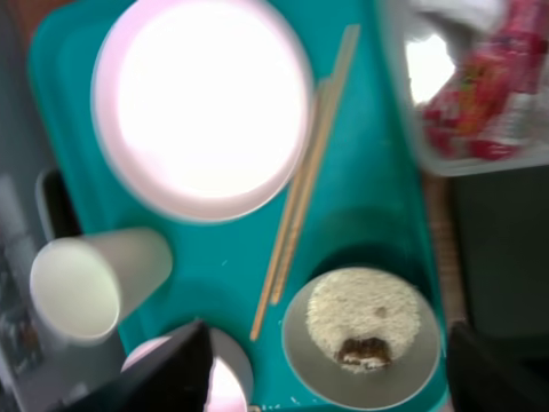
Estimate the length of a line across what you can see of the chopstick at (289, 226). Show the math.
Real size ≈ 28.0 cm
Endpoints: (257, 337), (349, 26)
Size in the image = sqrt((349 - 257)^2 + (337 - 26)^2) = 324 px
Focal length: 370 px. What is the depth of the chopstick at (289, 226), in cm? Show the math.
Depth = focal length * real size / size in the image = 370 * 28.0 / 324 = 32.0 cm
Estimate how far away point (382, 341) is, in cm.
32.3
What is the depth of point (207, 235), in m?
0.336
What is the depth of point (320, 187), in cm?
31.0
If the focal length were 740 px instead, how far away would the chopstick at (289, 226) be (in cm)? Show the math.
Depth = focal length * real size / size in the image = 740 * 28.0 / 324 = 64.0 cm
